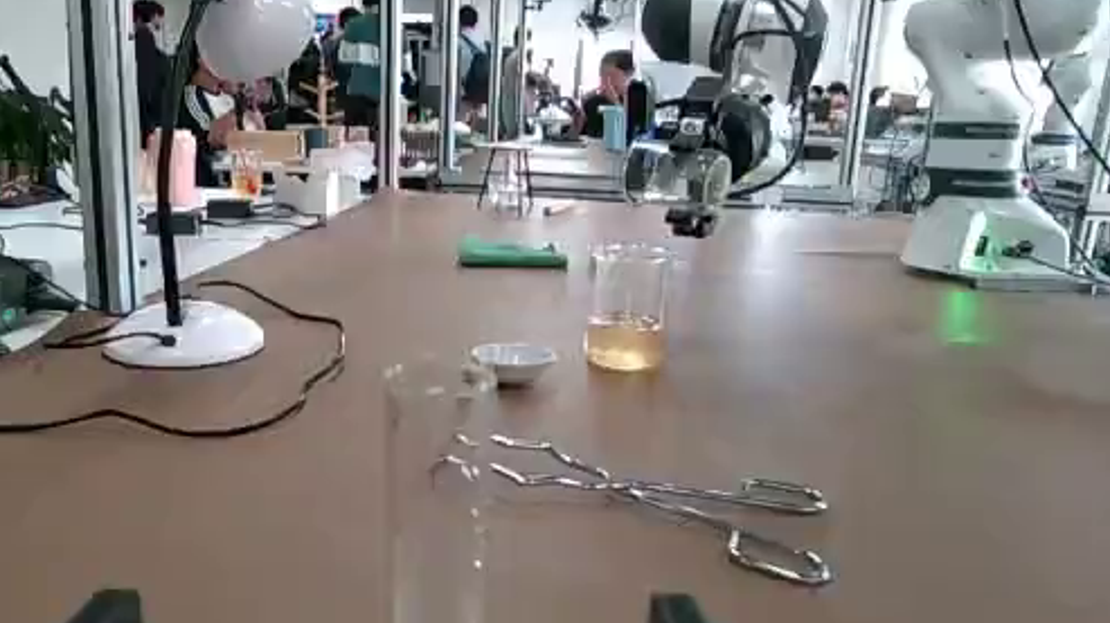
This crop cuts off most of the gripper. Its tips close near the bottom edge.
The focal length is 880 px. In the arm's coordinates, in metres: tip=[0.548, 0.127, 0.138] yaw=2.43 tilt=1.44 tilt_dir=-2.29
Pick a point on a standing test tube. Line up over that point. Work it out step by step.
Standing test tube: at (437, 583)
Going straight down, the gripper lands at: (401, 605)
Error right in the image: about 0.006 m
Error up in the image: about -0.003 m
Image right, in the arm's axes = (cos(yaw), sin(yaw)) = (cos(2.43), sin(2.43)) = (-0.757, 0.653)
Image up, in the arm's axes = (-sin(yaw), cos(yaw)) = (-0.653, -0.757)
Move = error right * image right + error up * image up = 0.006 * (-0.757, 0.653) + (-0.003) * (-0.653, -0.757) = (-0.003, 0.006) m
New position = tip + move = (0.548, 0.127) + (-0.003, 0.006) = (0.545, 0.133) m
Distance to move = sqrt((-0.003)^2 + 0.006^2) = 0.007 m
Lined up to begin with (within 0.02 m)? 0.007 < 0.02, so yes
